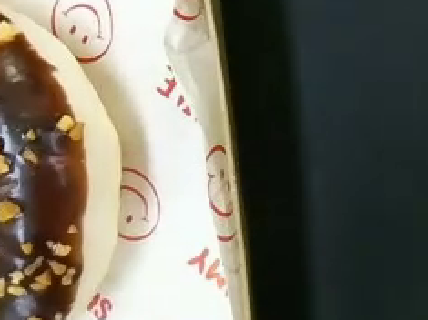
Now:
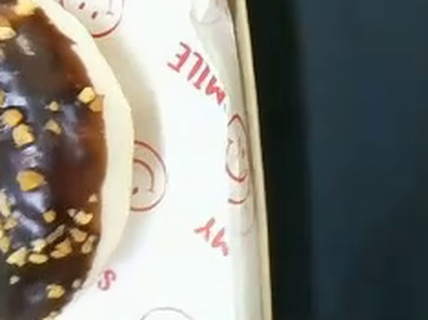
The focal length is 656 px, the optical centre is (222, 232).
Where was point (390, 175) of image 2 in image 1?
[401, 208]
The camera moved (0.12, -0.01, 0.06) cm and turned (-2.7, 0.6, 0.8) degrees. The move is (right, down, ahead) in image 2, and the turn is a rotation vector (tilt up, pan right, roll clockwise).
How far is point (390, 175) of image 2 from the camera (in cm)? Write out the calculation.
Same point in image 1: (401, 208)
Lens distortion: too large to triangulate
Depth ≈ 14.7 cm
